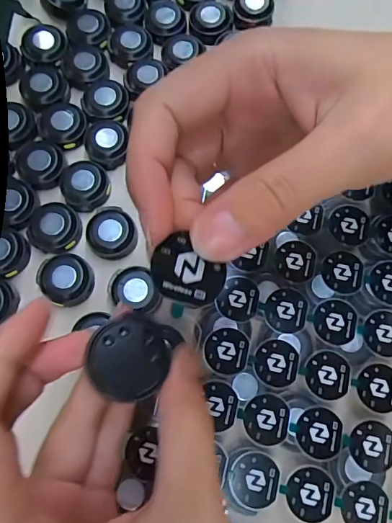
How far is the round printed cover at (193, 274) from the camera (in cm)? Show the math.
Edge pixels: (156, 247), (215, 298)
True size ≈ 2.4 cm
Size in the image = √((215 - 156)² + (298 - 247)²) = 78 px
Focal length ≈ 410 px
Distance = focal length × true size / size in the image = 410 × 2.4 / 78 = 12.6 cm
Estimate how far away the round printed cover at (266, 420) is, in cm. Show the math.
Edge pixels: (268, 394), (268, 446)
True size ≈ 2.7 cm
Size in the image = 446 - 394 = 52 px
Distance = focal length × true size / size in the image = 410 × 2.7 / 52 = 21.3 cm
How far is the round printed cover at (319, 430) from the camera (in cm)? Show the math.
Edge pixels: (319, 407), (319, 459)
True size ≈ 2.7 cm
Size in the image = 459 - 407 = 52 px
Distance = focal length × true size / size in the image = 410 × 2.7 / 52 = 21.3 cm
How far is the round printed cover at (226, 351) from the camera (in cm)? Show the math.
Edge pixels: (226, 327), (226, 375)
True size ≈ 2.6 cm
Size in the image = 375 - 327 = 48 px
Distance = focal length × true size / size in the image = 410 × 2.6 / 48 = 22.2 cm
